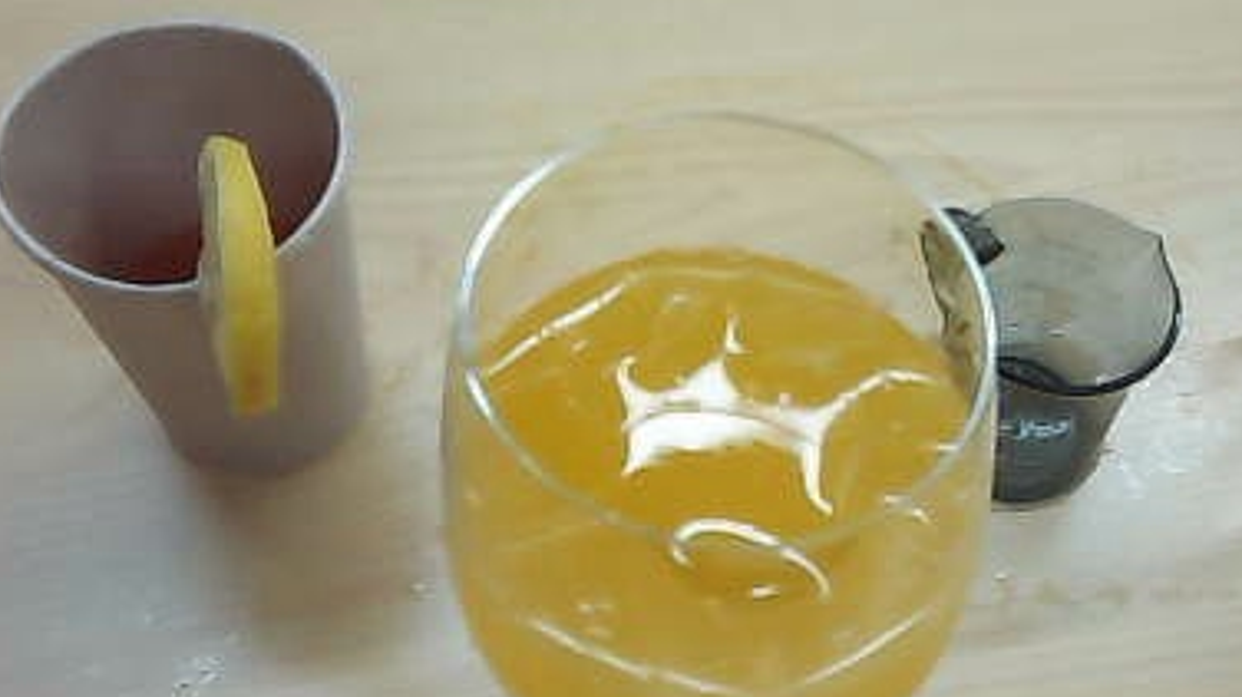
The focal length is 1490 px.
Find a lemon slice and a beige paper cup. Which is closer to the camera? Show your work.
Lemon slice: pixel (236, 279), depth ≈ 27.1 cm
Beige paper cup: pixel (97, 146), depth ≈ 34.3 cm
Depths: 27.1 < 34.3
Closer: lemon slice
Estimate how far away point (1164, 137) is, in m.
0.471
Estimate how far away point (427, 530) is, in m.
0.378
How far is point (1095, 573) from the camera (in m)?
0.388
